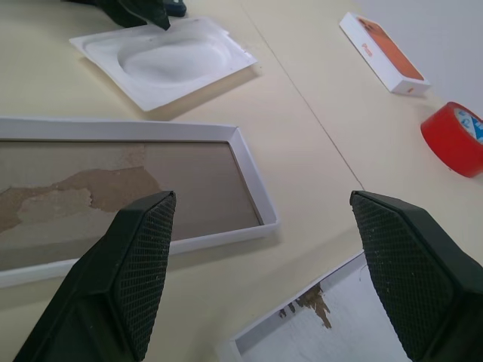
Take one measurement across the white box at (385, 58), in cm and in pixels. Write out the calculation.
Actual size ≈ 20.5 cm
Endpoints: (346, 14), (417, 95)
Apparent size = √((417 − 346)² + (95 − 14)²) = 108 px
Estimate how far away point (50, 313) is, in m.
0.054
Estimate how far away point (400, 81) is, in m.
0.494
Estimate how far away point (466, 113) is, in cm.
45.9
